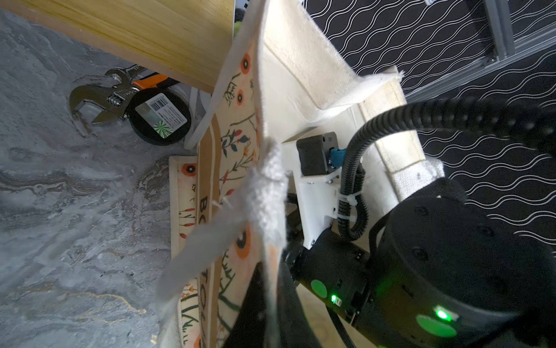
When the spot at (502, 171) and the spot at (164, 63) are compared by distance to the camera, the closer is the spot at (164, 63).
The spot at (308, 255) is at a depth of 0.175 meters.
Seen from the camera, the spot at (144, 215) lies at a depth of 0.264 meters.
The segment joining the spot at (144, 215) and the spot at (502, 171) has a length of 0.838 meters.
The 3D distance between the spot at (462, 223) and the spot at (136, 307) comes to 0.327 meters.
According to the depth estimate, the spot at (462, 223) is 0.104 meters from the camera.
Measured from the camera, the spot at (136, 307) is 0.236 meters away.
